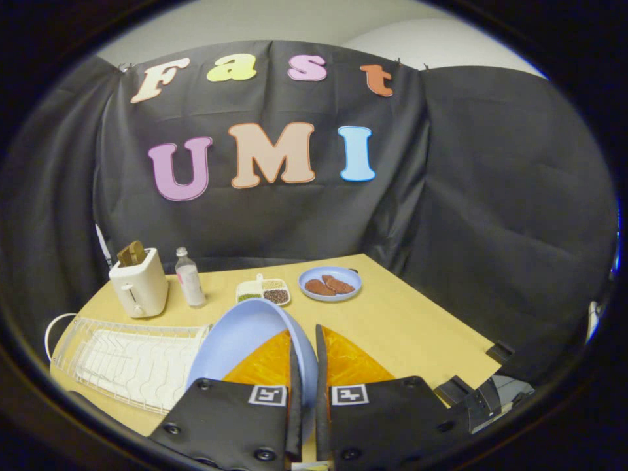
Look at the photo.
The range from the camera to the surface at (366, 260) is 84.3 cm.
Along the camera's viewing axis, the surface at (458, 189) is 85.1 cm out.
Seen from the camera, the surface at (369, 362) lies at a depth of 8.5 cm.
The distance between the lens and the surface at (222, 145) is 76.9 cm.
Between the surface at (437, 206) and the surface at (147, 231), the more distant from the lens is the surface at (437, 206).
In camera coordinates, the surface at (287, 231) has a depth of 92.2 cm.
